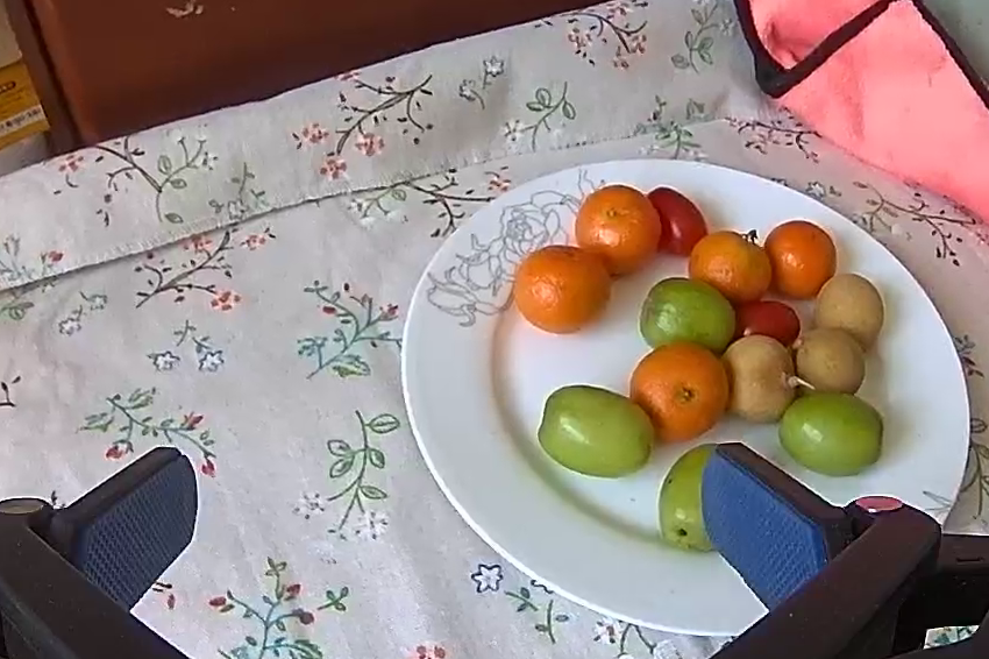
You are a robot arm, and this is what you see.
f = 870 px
Report the depth value at the white plate. Report lengths in inches. No need to be exact.
Answer:
11
In this image, is the green fruit seen at <596, 433> narrower than 0.61 inches?
Answer:
no
The green fruit seen at <596, 433> and the white plate seen at <479, 370>: distance, in inches? No need to be exact.
Answer:
2
How far into the scene is the green fruit seen at <596, 433>, counting from the camera, in inches? No need to be exact.
Answer:
10
